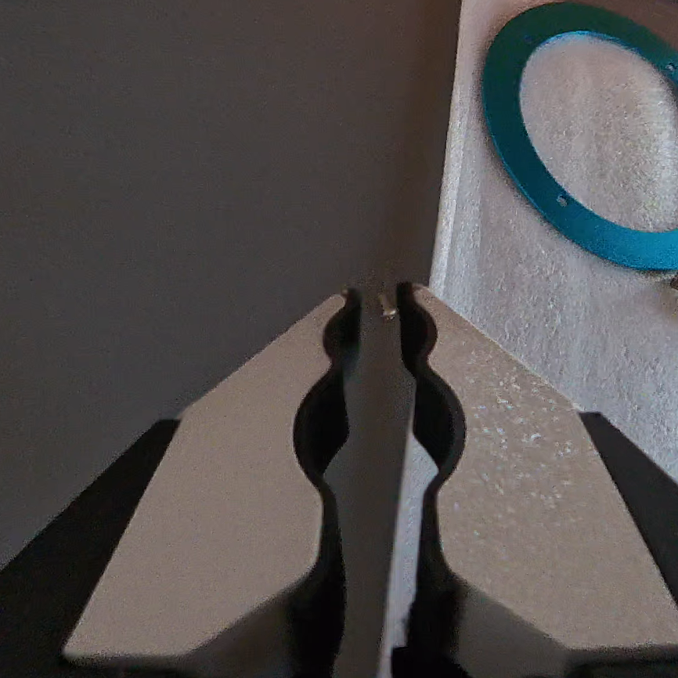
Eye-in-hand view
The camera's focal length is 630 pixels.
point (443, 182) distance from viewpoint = 20.9 centimetres
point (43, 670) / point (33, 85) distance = 17.0 centimetres
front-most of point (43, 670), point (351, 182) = point (43, 670)
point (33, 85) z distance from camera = 18.7 centimetres
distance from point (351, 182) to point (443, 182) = 3.1 centimetres
